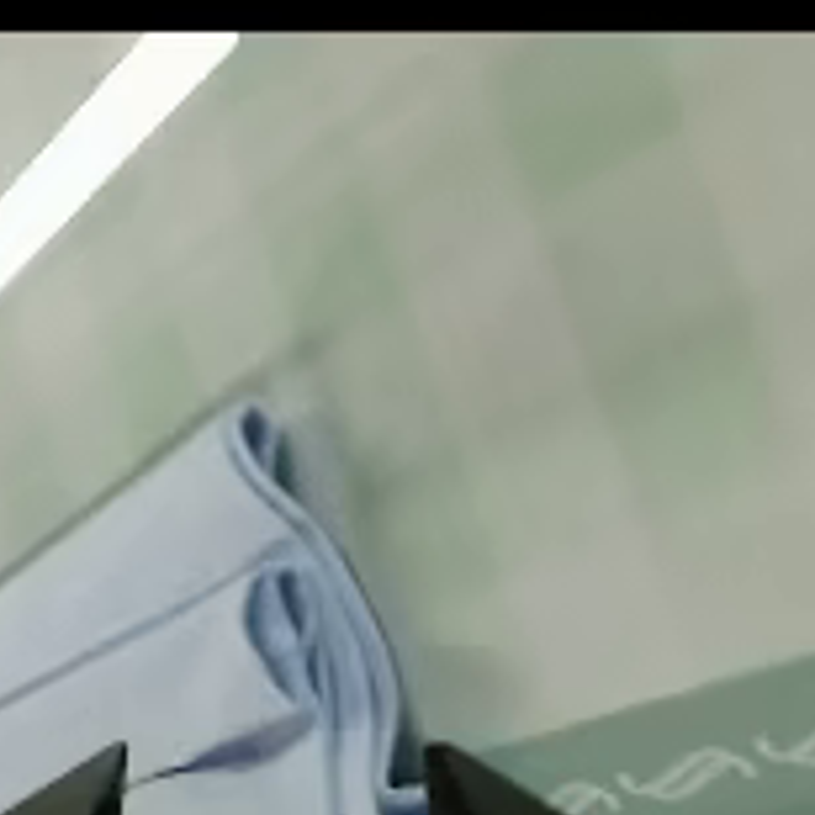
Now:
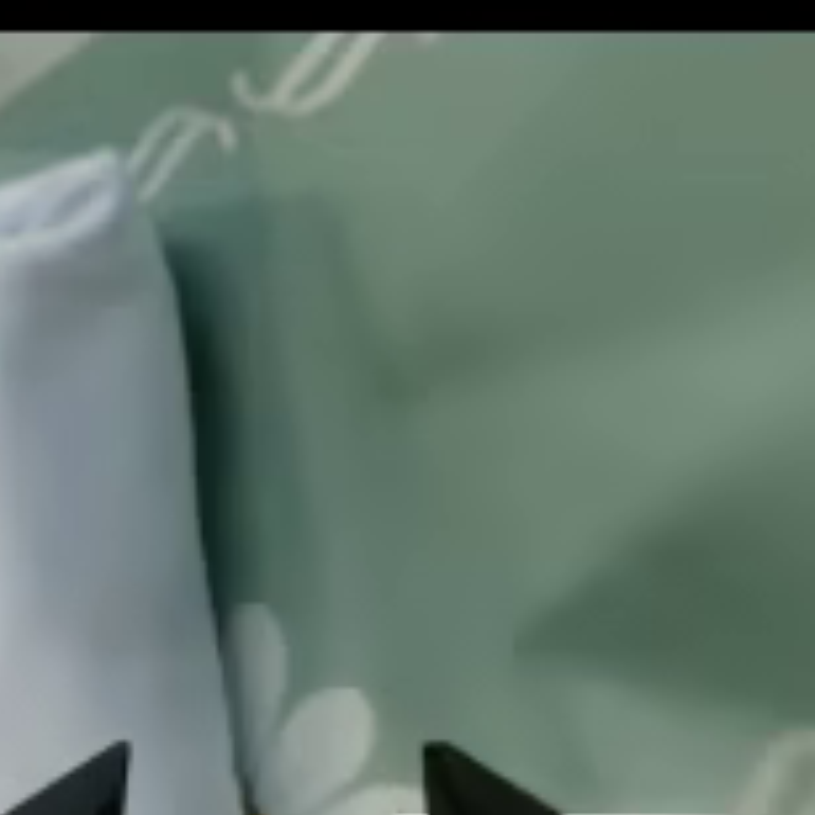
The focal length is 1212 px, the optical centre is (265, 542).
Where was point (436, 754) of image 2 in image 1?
on the gripper
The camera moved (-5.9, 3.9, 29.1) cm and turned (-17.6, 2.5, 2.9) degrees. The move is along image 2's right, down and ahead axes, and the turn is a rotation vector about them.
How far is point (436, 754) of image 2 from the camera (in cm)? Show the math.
Same point in image 1: it moves with the camera, so can't triangulate
Depth by eye ≈ 19.0 cm
